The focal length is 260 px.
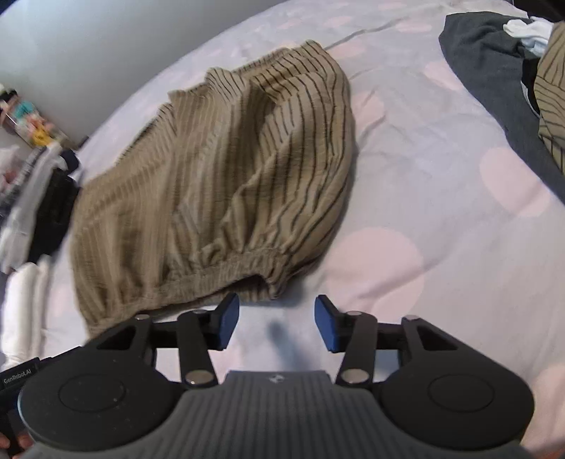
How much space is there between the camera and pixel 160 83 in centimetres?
77.1

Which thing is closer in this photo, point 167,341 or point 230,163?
point 167,341

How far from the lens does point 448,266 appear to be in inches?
5.85

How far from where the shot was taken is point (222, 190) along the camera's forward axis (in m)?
0.228

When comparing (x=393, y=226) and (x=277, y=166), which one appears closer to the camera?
(x=393, y=226)

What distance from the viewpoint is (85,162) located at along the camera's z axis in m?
0.760

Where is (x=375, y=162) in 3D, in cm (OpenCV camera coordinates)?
(8.5, -6.5, 21.2)

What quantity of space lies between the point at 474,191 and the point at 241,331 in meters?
0.211

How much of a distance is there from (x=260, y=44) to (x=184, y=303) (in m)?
0.606

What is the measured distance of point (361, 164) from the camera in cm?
21.9

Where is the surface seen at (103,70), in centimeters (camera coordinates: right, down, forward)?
(-124.3, -119.1, 129.8)

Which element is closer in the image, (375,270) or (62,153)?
(375,270)

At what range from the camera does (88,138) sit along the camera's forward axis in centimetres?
166.0

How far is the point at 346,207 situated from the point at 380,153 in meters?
0.063

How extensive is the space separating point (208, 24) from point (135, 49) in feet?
1.735

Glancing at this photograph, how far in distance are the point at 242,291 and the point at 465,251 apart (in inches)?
6.35

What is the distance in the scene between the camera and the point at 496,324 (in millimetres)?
116

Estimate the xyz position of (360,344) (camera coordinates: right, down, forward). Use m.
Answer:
(0.025, 0.032, 0.073)

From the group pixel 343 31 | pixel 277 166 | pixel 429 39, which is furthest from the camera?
pixel 343 31

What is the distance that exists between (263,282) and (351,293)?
6.3 centimetres

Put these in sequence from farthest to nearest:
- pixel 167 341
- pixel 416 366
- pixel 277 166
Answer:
pixel 277 166 > pixel 167 341 > pixel 416 366

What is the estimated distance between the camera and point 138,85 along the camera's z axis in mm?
1492

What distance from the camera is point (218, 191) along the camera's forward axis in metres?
0.227
